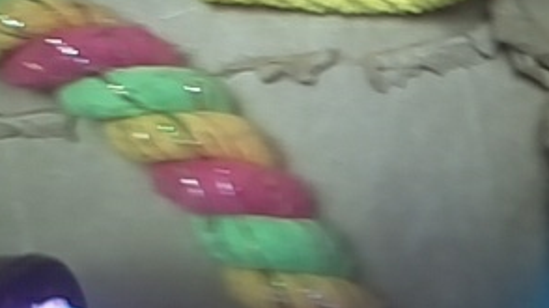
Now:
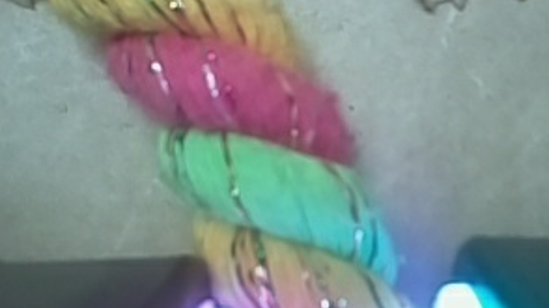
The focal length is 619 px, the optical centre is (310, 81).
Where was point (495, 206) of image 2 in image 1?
[437, 211]
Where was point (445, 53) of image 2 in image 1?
[394, 119]
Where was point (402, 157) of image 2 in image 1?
[375, 190]
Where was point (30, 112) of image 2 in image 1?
[141, 197]
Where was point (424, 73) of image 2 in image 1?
[383, 134]
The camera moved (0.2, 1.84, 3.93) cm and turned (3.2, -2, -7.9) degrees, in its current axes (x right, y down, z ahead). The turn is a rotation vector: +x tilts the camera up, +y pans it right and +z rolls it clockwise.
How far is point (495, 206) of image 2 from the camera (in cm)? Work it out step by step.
Match in image 1: (437, 211)
Lens distortion: small
With the camera's turn undone = (437, 211) rotated by (-3.2, 2, 7.9) degrees = (440, 267)
Shift in y = 267 - 206 = 61 px
Pixels from centre = 267 - 81 = 186 px
Depth = (focal length * move down - pixels from centre * move ahead) / shift = (619 * 1.84 - 186 * 3.93) / 61 = (1138.96 - 730.98) / 61 = 407.98 / 61 = 6.7 cm
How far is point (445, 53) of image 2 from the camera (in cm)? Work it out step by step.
Match in image 1: (394, 119)
Lens distortion: small
With the camera's turn undone = (394, 119) rotated by (-3.2, 2, 7.9) degrees = (408, 167)
Shift in y = 167 - 53 = 114 px
Pixels from centre = 167 - 81 = 86 px
Depth = (focal length * move down - pixels from centre * move ahead) / shift = (619 * 1.84 - 86 * 3.93) / 114 = (1138.96 - 337.98) / 114 = 800.98 / 114 = 7.0 cm
